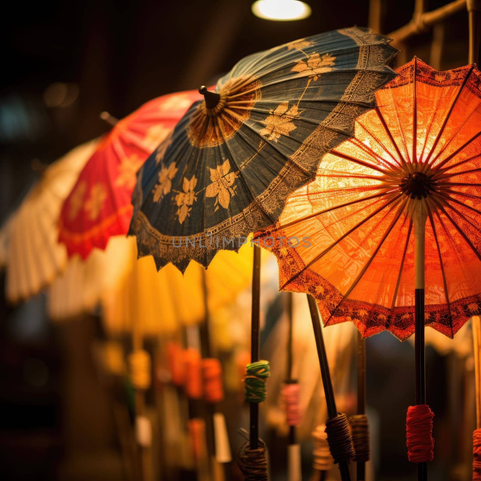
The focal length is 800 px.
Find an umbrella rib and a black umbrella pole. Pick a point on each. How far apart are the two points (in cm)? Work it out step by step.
Umbrella rib: at (441, 264), depth ~ 144.9 cm
Black umbrella pole: at (255, 343), depth ~ 152.5 cm
Offset in the image plane ~ 37.0 cm
Depth offset = 152.5 - 144.9 = 7.6 cm
Total distance = sqrt(offset in the image plane**2 + depth offset**2) = sqrt(37.0**2 + 7.6**2) = 37.8 cm
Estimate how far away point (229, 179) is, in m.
1.398
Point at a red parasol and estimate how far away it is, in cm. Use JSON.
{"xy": [116, 174], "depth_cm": 192.6}
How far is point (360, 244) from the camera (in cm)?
146.1
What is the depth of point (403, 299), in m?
1.462
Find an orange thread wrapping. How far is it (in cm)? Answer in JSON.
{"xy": [419, 433], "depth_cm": 135.8}
